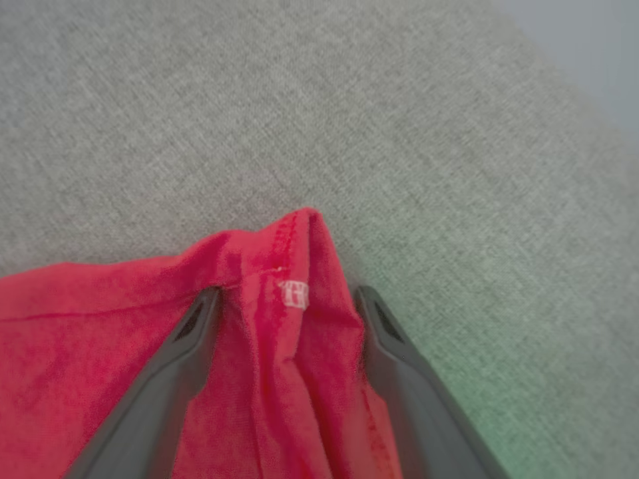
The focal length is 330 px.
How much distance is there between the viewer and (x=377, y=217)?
4.20 inches

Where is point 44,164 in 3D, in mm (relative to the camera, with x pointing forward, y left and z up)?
(92, 85, 23)

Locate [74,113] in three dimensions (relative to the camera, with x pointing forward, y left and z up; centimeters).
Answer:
(9.5, 7.7, 4.0)

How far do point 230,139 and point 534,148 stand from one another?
0.349ft

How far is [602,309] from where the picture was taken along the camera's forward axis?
0.379 feet

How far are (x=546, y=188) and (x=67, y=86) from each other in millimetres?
163

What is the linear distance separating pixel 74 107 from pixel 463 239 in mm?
131

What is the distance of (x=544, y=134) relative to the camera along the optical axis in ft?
0.42

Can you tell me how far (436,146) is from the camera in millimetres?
115

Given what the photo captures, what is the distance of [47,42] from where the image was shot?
95 millimetres

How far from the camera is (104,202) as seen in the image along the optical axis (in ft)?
0.31

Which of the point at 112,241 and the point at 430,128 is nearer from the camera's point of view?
the point at 112,241

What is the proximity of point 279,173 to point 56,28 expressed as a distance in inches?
3.51

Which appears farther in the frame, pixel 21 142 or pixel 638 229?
pixel 638 229

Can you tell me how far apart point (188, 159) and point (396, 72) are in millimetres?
76

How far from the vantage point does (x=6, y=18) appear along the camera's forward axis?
0.308 ft

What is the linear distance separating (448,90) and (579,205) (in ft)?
0.20

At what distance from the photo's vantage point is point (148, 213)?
0.312 ft

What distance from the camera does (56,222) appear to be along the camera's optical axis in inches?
3.56

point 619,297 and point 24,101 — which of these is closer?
point 24,101

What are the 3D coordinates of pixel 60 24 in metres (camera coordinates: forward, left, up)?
(0.096, 0.085, 0.071)
